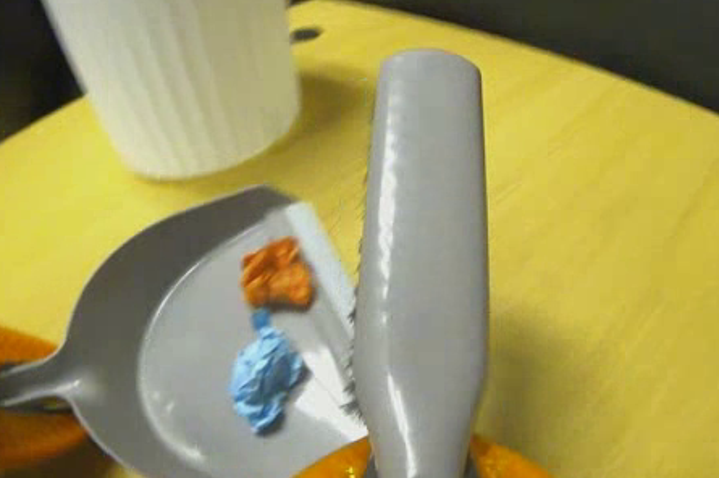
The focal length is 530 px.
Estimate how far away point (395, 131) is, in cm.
13.8
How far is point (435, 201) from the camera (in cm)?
13.1
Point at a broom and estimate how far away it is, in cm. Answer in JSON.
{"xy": [424, 288], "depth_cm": 12.2}
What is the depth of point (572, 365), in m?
0.243
